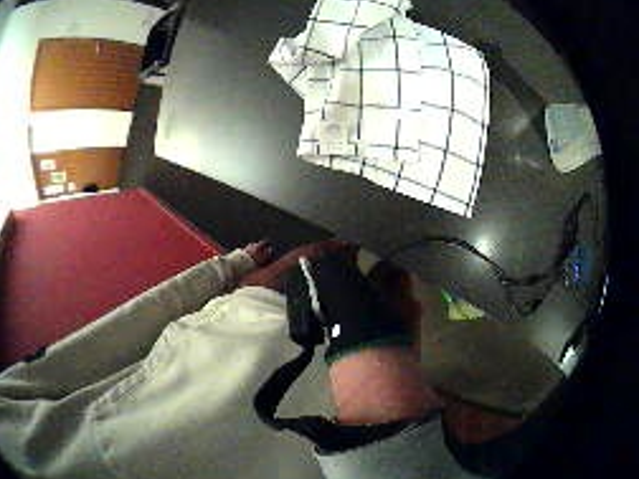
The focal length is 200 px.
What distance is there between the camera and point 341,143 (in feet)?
0.872

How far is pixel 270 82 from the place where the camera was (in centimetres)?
28.9

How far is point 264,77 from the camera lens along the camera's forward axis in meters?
0.288

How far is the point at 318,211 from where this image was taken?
0.332m

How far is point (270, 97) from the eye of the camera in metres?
0.299

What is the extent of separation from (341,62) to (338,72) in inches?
0.77

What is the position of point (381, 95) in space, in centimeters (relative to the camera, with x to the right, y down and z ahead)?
(9.6, -19.6, 23.1)

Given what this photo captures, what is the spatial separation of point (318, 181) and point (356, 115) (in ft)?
0.389

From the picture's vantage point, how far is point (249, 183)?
0.368m

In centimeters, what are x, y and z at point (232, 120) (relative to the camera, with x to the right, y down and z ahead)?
(-17.3, -25.3, 33.9)

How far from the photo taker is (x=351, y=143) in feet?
0.879

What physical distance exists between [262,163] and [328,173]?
0.133 metres

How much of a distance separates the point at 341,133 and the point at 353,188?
0.280ft

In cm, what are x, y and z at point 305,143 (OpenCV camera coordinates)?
(-1.6, -14.4, 27.4)

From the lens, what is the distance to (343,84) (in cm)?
23.5

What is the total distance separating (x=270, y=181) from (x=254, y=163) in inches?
2.00

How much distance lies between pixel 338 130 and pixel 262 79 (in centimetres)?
19.9

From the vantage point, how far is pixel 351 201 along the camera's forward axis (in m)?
0.307
